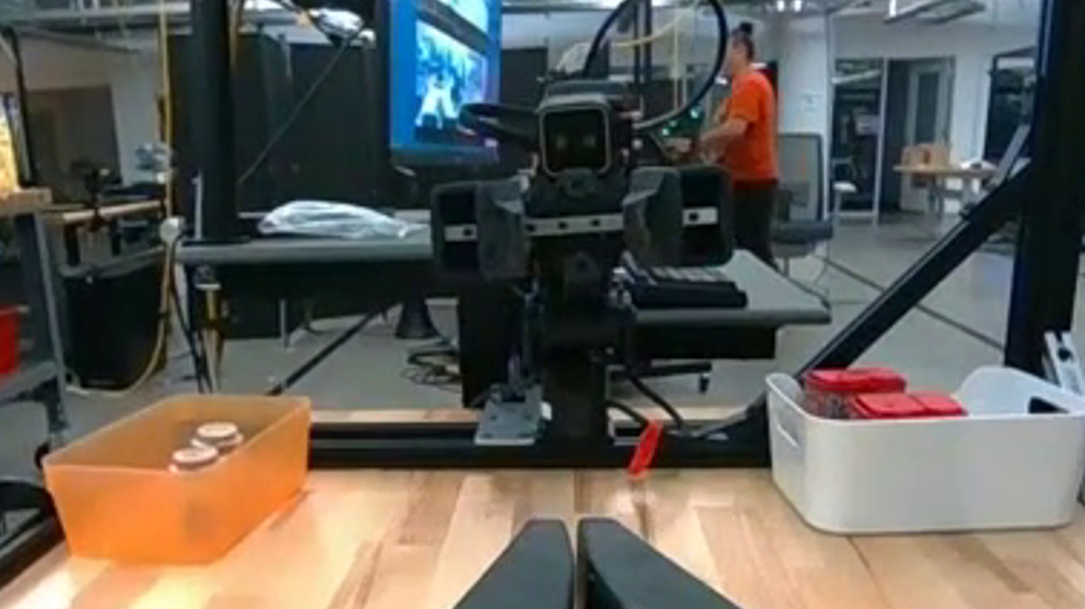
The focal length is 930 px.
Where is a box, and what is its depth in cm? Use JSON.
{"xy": [144, 515], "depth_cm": 61.3}
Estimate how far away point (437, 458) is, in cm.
79.1
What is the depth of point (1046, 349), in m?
0.726
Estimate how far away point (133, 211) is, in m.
4.682
